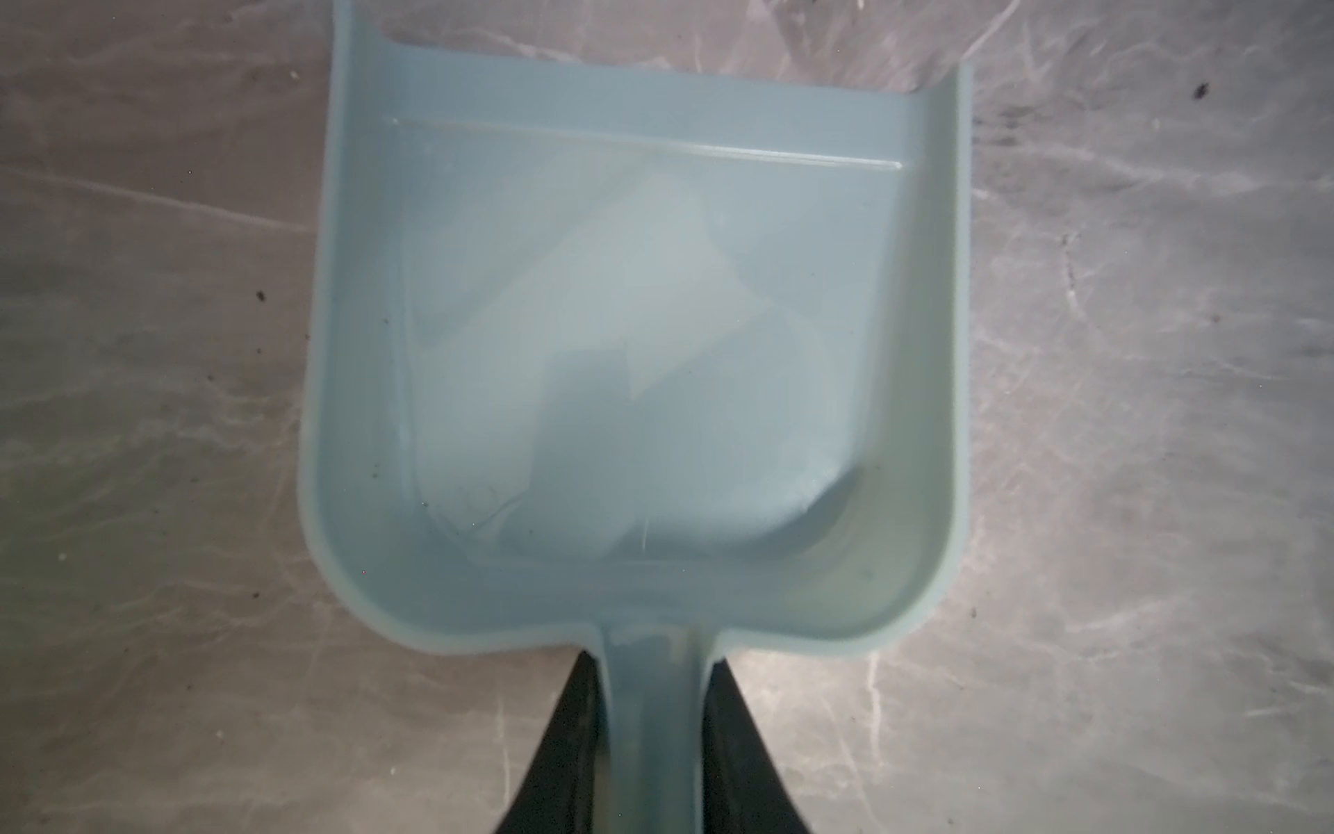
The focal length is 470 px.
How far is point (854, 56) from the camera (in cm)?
10.8
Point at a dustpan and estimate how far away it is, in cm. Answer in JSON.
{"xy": [636, 453], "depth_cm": 10.6}
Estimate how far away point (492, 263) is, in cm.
10.3
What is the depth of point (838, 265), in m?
0.109
